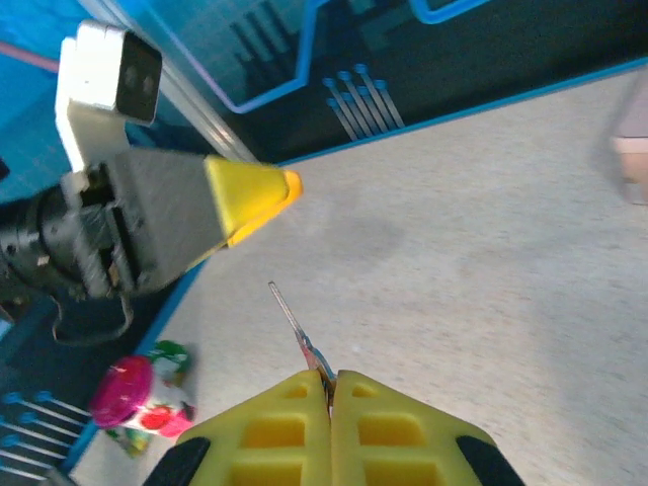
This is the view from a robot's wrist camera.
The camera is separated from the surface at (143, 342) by seventy-nine centimetres.
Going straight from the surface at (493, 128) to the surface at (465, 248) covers twenty-three centimetres.
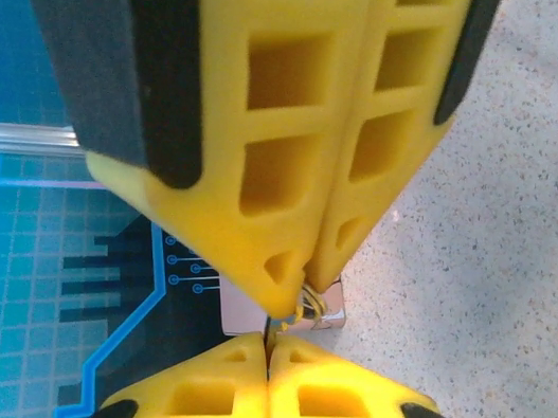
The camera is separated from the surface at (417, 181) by thirty-four centimetres.
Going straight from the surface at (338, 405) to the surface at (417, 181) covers thirty centimetres.
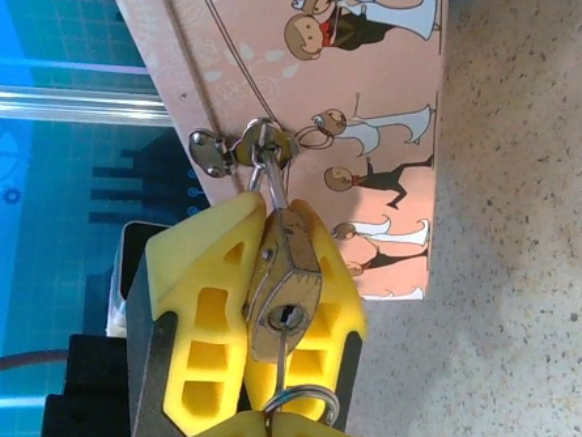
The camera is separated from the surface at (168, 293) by twelve centimetres.
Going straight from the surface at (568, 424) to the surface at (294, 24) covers eighteen centimetres.
